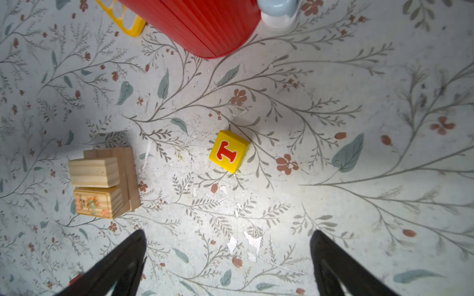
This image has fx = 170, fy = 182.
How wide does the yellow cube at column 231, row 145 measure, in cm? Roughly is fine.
3 cm

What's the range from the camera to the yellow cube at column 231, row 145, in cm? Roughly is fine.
15 cm

